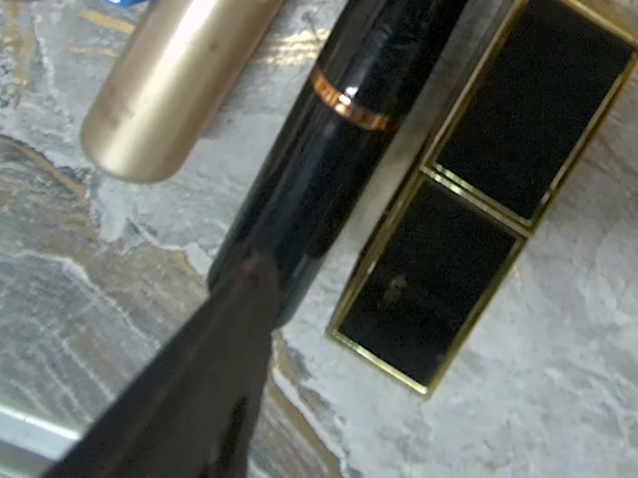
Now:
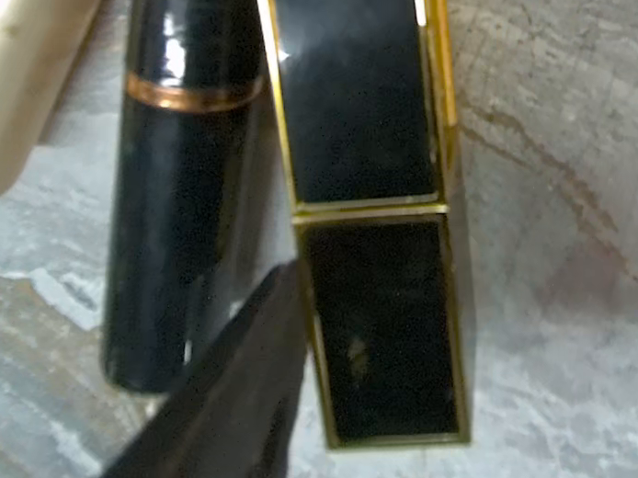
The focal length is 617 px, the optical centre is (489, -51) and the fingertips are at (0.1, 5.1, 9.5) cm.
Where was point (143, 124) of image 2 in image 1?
[301, 127]
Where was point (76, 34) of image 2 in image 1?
[248, 50]
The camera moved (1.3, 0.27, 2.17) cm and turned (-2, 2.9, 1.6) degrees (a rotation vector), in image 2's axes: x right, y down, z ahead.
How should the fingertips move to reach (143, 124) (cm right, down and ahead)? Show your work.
Match in image 1: (301, 127)
Lens distortion: small
Without the rotation = (301, 127) rotated by (2, -2.9, -1.6) degrees = (273, 112)
Disparity in x = 273 - 143 = 130 px
Pixels from centre = 273 - 489 = -216 px
Depth = (focal length · move right - pixels from centre · move ahead) / disparity = (617 · 1.3 - (-216) · 2.17) / 130 = (802.1 - (-468.72)) / 130 = 1270.82 / 130 = 9.8 cm
Right of the camera ≈ -5.5 cm
Down from the camera ≈ 2.6 cm
From the fingertips = (right, down, depth) - fingertips = (-5.5, 2.6, 9.8) - (0.1, 5.1, 9.5) = (-5.6, -2.5, 0.3) cm
Between the fingers? no
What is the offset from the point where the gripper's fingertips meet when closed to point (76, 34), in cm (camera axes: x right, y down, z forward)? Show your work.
Match in image 1: (248, 50)
Lens distortion: small
Without the rotation = (248, 50) rotated by (2, -2.9, -1.6) degrees = (215, 37)
Disparity in x = 215 - 76 = 139 px
Pixels from centre = 215 - 489 = -274 px
Depth = (focal length · move right - pixels from centre · move ahead) / disparity = (617 · 1.3 - (-274) · 2.17) / 139 = (802.1 - (-594.58)) / 139 = 1396.68 / 139 = 10.0 cm
Right of the camera = (x - centre x) · depth / focal length = (76 - 489) · 10.0 / 617 = -6.7 cm
Down from the camera = (y - centre y) · depth / focal length = (34 - (-51)) · 10.0 / 617 = 1.4 cm
From the fingertips = (right, down, depth) - fingertips = (-6.7, 1.4, 10.0) - (0.1, 5.1, 9.5) = (-6.8, -3.7, 0.5) cm
Between the fingers? no
